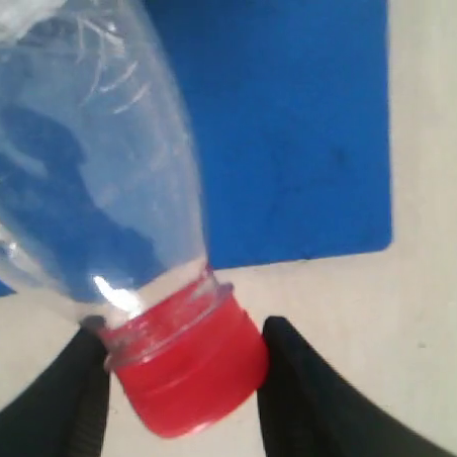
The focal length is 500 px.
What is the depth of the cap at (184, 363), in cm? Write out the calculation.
Physical size ≈ 2.9 cm
Endpoints: (128, 397), (253, 323)
Size in the image = √((253 − 128)² + (397 − 323)²) = 145 px
Depth = focal length × physical size ÷ size in the image = 500 × 2.9 ÷ 145 = 10.0 cm
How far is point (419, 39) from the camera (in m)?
0.176
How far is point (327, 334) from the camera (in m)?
0.178
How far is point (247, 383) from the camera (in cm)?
9.7
